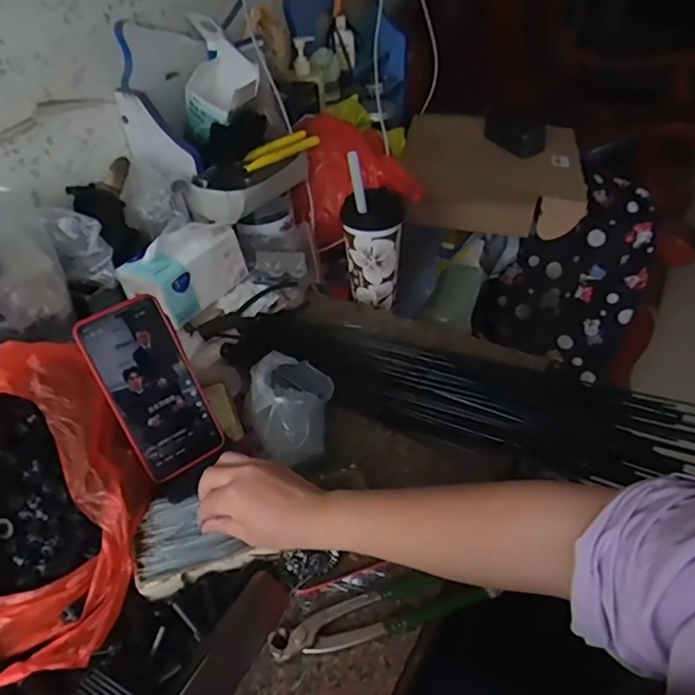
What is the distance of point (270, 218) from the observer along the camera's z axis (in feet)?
2.936

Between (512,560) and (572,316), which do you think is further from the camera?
(572,316)

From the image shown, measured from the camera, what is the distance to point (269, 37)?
100.8cm

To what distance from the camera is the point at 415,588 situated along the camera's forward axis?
505 millimetres

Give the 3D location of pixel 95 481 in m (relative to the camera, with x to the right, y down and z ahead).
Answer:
(-0.214, 0.114, 0.488)

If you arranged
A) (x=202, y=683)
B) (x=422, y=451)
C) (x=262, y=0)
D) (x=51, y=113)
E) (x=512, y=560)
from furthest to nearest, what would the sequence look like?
(x=262, y=0) > (x=51, y=113) > (x=422, y=451) > (x=202, y=683) > (x=512, y=560)

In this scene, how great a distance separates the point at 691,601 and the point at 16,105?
83.5cm

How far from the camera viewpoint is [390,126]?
3.755 feet

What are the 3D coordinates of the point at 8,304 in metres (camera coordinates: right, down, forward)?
(-0.378, -0.047, 0.639)

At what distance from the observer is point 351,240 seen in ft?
2.600

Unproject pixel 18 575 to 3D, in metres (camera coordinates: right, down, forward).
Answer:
(-0.269, 0.187, 0.471)

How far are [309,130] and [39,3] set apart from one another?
38.9cm

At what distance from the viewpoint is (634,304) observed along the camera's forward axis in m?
1.324

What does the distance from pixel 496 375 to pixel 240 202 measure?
1.354ft

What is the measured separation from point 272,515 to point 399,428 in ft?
0.728

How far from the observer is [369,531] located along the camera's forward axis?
43.6 centimetres

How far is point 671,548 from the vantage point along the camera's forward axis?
303 mm

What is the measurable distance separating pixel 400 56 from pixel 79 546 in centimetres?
118.1

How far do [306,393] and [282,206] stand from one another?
0.371 meters

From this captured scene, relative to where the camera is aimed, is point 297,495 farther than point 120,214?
No

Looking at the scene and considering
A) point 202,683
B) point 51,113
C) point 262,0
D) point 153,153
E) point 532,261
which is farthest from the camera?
point 532,261

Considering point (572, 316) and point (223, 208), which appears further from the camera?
point (572, 316)

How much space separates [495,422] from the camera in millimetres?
622
